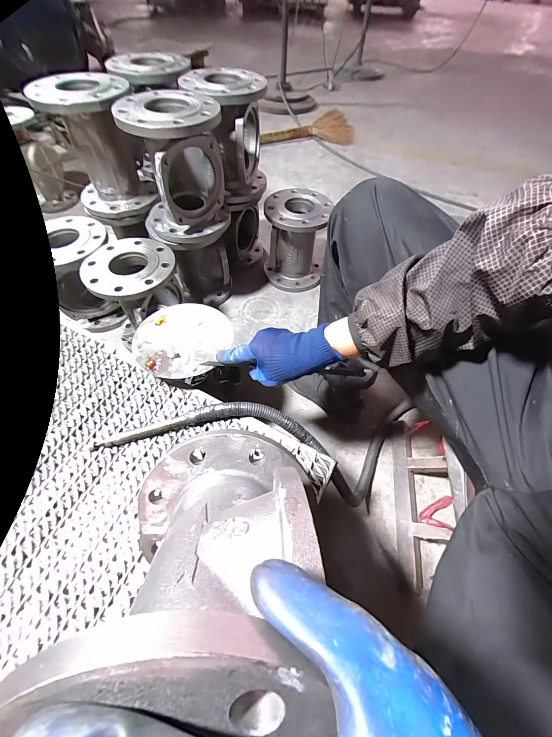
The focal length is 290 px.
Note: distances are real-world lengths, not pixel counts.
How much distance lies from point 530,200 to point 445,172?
1.638 m

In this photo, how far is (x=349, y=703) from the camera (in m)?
0.092

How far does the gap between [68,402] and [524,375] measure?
2.028 feet

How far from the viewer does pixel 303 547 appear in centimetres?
16.5

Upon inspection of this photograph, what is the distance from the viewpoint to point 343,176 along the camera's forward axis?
4.725 feet

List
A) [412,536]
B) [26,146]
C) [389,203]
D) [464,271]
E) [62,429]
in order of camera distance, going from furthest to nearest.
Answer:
[26,146] → [412,536] → [62,429] → [389,203] → [464,271]

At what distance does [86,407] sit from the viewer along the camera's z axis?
1.521 ft

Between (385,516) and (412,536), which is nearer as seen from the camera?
(412,536)

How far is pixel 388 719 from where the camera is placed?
8.8cm

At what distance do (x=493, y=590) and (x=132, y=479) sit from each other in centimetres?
42.5

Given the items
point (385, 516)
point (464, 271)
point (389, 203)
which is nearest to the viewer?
point (464, 271)

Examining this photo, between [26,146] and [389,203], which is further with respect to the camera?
[26,146]

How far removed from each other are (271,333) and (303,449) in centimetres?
17.8

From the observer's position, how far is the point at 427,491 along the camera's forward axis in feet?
1.973

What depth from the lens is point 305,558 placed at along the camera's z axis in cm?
15.9

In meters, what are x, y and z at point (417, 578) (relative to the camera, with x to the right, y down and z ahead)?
(0.242, 0.360, 0.490)

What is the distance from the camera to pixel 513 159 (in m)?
1.551

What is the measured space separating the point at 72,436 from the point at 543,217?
1.939 ft

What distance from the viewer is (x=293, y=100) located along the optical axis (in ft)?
6.470

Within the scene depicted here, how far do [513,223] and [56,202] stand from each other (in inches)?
55.49

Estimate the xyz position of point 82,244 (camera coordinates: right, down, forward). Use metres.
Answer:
(-0.445, -0.285, 0.657)

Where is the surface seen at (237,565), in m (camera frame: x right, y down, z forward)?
(-0.024, 0.123, 0.179)

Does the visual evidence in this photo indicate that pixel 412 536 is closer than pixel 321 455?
No
